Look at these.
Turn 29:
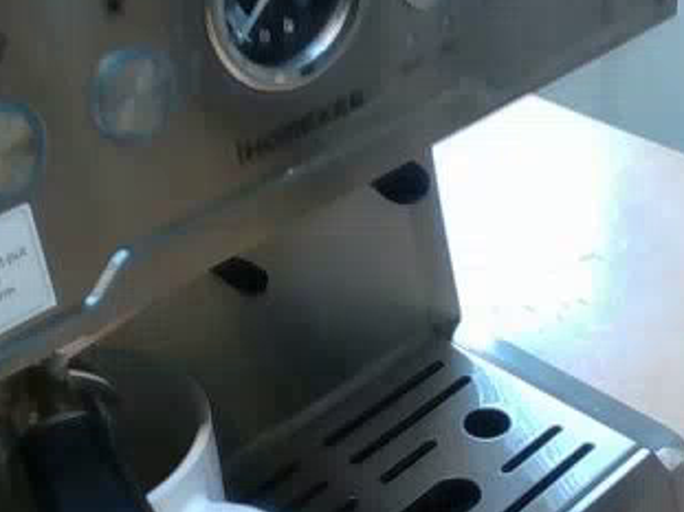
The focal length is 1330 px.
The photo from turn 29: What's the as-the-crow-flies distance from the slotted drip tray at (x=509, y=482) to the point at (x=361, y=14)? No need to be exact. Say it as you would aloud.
two hundred twenty-seven millimetres
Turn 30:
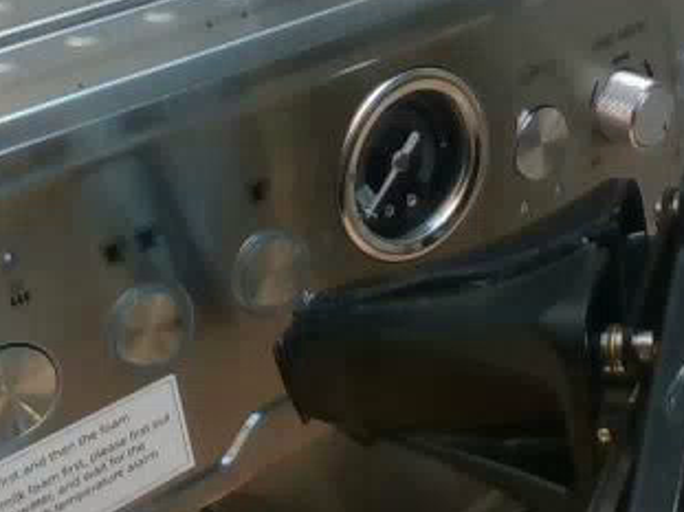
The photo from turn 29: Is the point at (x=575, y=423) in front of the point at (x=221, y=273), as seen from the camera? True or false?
false
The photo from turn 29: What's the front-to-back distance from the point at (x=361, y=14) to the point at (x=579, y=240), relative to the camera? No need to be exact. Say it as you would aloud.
four hundred millimetres
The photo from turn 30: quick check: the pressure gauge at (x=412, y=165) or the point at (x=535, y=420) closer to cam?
the point at (x=535, y=420)
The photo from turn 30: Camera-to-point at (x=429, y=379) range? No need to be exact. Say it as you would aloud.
two hundred forty-eight millimetres
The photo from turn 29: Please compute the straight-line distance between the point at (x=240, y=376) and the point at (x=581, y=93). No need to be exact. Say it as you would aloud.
one thousand two hundred eighty millimetres
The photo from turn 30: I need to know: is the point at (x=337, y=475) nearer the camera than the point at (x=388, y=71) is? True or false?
false
